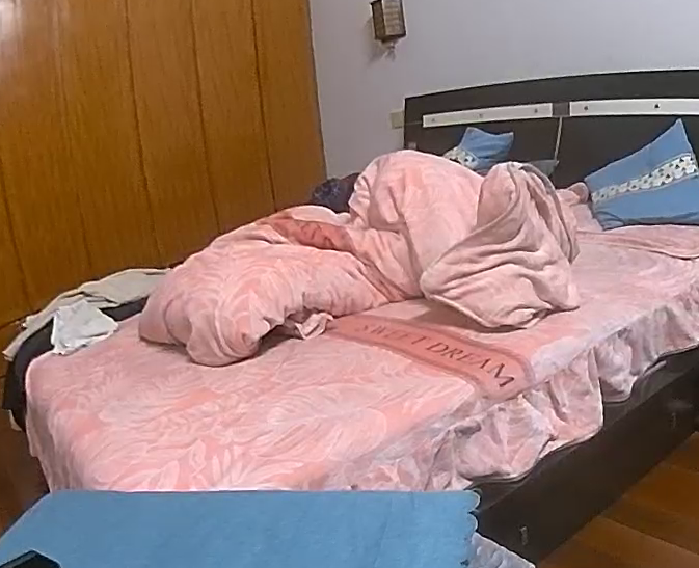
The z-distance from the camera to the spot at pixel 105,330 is 176cm.
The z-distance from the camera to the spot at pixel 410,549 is 55cm.
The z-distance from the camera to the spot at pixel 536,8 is 245cm.
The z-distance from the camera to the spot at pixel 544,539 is 115cm.
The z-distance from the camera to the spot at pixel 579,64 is 235cm.
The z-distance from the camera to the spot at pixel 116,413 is 114cm.
